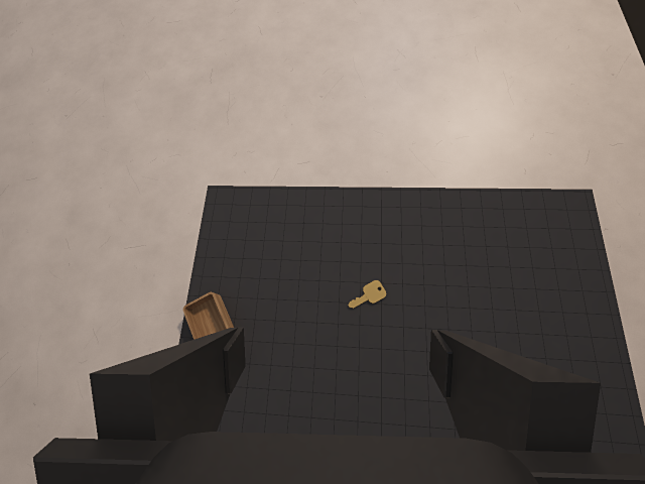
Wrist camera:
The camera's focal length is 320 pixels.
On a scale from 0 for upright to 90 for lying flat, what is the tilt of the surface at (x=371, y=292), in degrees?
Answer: 89
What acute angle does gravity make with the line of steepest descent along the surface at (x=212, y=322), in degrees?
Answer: 90
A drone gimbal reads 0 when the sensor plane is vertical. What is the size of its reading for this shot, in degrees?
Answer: 71
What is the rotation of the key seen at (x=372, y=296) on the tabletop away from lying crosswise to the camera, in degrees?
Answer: 28
